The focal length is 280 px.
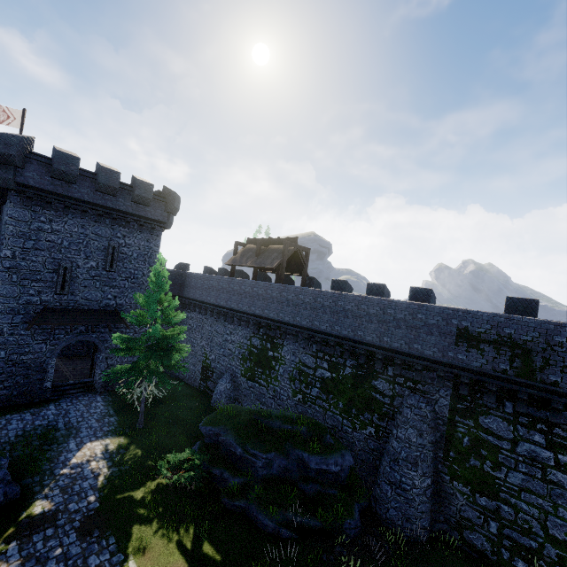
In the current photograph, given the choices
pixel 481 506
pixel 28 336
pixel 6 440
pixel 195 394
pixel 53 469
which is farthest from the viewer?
pixel 195 394

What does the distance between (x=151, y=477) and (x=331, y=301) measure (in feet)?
42.4

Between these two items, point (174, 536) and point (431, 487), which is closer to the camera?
point (174, 536)

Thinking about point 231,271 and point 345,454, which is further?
point 231,271

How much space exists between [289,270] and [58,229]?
1728cm

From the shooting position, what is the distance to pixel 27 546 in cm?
959

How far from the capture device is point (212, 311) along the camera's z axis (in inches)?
1022

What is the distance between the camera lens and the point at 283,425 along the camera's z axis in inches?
580

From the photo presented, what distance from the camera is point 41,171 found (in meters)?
18.4

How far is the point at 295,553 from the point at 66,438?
44.8ft

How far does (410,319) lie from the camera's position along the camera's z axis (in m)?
14.3

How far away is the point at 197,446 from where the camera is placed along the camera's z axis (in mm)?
15531

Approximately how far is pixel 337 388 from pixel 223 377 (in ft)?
34.6

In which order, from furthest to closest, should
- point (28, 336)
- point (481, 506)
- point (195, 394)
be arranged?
point (195, 394)
point (28, 336)
point (481, 506)

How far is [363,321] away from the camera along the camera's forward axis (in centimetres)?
1590

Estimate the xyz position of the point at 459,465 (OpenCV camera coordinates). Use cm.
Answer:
(790, 818, 1274)

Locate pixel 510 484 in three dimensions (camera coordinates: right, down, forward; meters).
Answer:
(9.26, 8.18, 11.55)

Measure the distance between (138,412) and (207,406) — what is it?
16.4 ft

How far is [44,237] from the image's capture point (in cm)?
1923

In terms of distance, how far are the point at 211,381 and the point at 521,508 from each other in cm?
2118

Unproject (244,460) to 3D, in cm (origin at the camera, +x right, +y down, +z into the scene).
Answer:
(-184, 846, 1356)

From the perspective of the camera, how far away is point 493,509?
11.8 m
